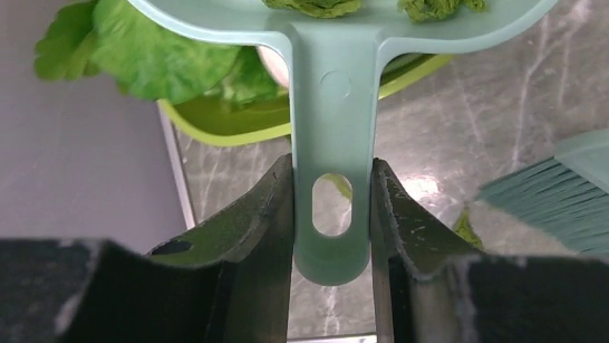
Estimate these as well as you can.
- How wide is the thin teal handle at column 336, row 72 from the gripper's point of view, in inches?
- Around 1.0 inches
- Give me a length estimate for the thin teal handle at column 336, row 72. Give it in inches.
- Around 3.3 inches
- What's the depth of the thin teal handle at column 336, row 72 in this frame, in inches?
- Around 5.1 inches
